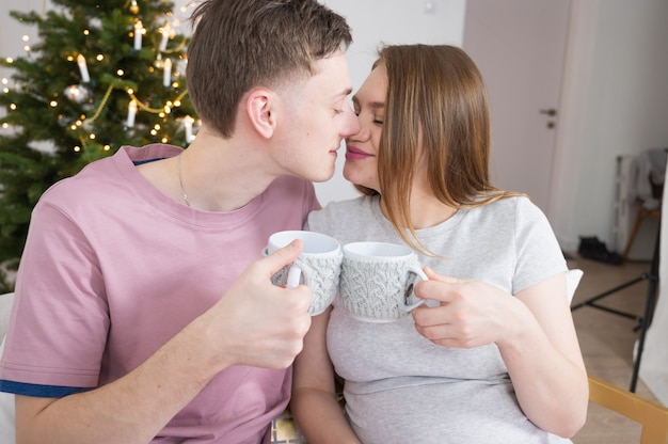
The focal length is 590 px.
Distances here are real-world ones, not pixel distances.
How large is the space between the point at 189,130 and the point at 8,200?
0.73m

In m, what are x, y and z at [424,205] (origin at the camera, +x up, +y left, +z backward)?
(0.03, -0.19, -1.24)

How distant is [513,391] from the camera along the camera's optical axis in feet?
3.63

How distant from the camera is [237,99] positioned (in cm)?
106

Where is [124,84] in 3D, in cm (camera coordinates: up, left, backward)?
(49, 76, -215)

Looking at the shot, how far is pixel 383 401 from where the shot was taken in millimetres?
1108

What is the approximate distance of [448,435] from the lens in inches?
41.0

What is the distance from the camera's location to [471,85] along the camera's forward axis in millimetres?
1187

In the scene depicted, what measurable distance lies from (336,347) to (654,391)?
2079 millimetres

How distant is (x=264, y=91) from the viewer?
105cm

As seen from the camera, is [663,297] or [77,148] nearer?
[77,148]

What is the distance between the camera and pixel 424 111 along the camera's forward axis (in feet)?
3.79

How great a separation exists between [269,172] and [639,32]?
14.9ft

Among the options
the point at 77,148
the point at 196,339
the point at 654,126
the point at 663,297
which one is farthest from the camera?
the point at 654,126

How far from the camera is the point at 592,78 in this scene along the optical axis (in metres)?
4.70

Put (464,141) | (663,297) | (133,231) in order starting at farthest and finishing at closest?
(663,297)
(464,141)
(133,231)

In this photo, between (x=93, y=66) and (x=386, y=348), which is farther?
(x=93, y=66)

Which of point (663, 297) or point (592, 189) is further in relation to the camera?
point (592, 189)

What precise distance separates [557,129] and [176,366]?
476cm

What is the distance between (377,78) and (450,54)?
15 cm

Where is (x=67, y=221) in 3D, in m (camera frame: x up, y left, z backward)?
(0.00, 0.42, -0.95)

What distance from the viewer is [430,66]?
1.17 meters

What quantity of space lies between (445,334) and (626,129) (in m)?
4.55
